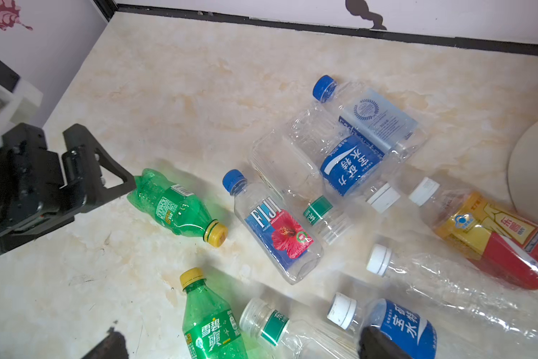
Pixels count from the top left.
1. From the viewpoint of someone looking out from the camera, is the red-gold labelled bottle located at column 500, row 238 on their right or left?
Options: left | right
right
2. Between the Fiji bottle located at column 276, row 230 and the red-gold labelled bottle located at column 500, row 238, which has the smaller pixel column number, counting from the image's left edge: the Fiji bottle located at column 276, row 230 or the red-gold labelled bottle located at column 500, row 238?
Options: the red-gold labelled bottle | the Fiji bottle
the Fiji bottle
